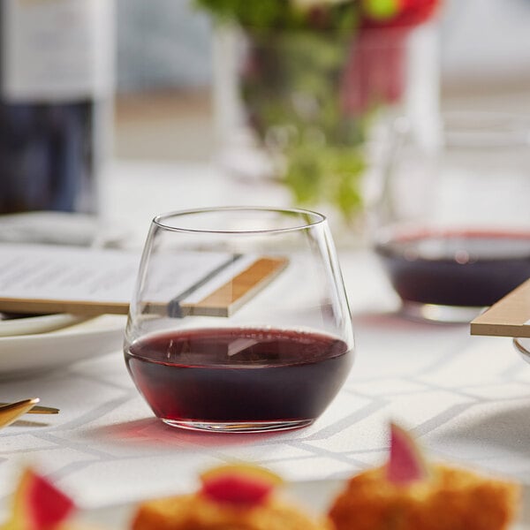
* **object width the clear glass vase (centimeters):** 15.5
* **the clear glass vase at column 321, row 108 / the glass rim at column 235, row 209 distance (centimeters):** 41.4
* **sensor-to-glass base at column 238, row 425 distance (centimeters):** 70.6
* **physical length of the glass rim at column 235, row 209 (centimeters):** 7.4
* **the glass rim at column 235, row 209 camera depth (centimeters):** 74.2
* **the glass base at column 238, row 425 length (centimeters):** 6.3
